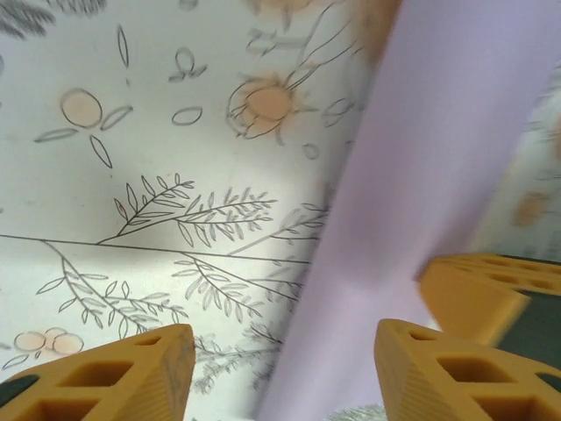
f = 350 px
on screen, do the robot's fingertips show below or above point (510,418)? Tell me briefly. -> In the image, the robot's fingertips are above point (510,418).
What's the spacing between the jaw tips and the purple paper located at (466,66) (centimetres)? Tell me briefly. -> About 10.6 cm from the purple paper.
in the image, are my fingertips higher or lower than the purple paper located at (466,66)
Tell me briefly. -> The fingertips are lower in the image.
